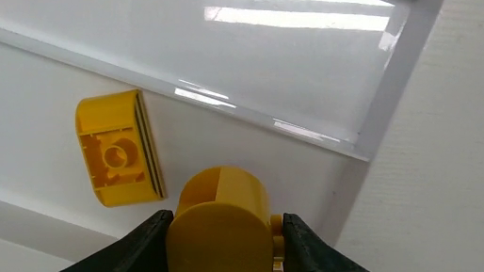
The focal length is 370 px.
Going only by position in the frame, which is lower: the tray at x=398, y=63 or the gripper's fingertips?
the gripper's fingertips
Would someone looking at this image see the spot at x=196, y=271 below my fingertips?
yes
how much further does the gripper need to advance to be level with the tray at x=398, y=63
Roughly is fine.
~9 centimetres
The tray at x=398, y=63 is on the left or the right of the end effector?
right
